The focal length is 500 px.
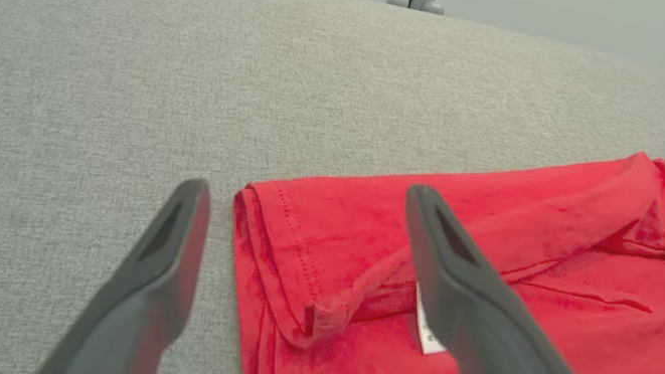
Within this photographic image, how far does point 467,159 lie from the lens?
33.0cm

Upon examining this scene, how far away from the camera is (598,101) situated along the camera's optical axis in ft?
1.483

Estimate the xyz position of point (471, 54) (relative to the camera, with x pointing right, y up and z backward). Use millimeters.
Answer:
(126, 121, -451)

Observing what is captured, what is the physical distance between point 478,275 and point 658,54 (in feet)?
3.810

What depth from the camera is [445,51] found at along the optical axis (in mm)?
438

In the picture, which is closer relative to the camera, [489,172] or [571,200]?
[571,200]

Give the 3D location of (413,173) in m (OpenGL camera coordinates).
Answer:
(0.050, 0.009, -0.307)

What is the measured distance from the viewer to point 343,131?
1.031 ft

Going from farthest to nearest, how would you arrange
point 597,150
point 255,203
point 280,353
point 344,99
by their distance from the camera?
point 597,150 → point 344,99 → point 255,203 → point 280,353

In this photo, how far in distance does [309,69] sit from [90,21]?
6.24 inches

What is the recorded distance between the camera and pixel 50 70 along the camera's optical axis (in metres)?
0.280

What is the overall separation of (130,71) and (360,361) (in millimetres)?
221

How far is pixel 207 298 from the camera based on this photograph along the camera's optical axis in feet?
0.711

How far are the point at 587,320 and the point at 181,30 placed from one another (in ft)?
1.026

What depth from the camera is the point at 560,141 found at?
1.244ft

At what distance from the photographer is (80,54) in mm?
297

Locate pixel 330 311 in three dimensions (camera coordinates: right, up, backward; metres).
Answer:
(-0.001, -0.047, -0.187)

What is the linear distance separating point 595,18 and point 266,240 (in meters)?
0.959

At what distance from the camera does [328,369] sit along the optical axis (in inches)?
8.07

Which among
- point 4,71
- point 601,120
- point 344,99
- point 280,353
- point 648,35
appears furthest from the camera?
point 648,35

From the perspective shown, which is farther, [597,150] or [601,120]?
[601,120]

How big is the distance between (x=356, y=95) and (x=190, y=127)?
0.404 feet

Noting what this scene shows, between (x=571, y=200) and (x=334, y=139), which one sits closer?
(x=571, y=200)
